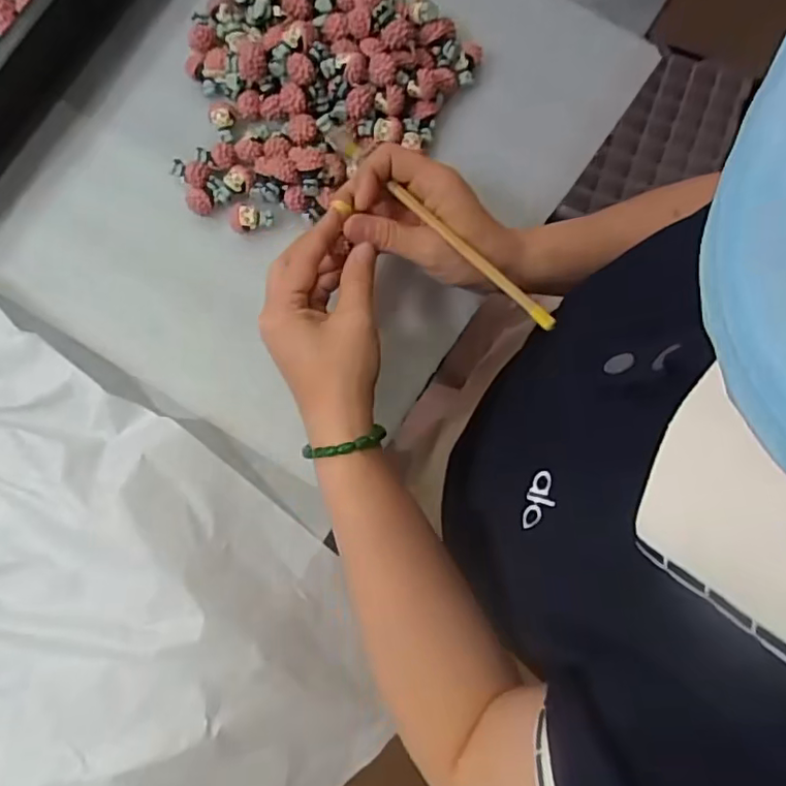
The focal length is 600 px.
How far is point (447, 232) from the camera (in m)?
0.351
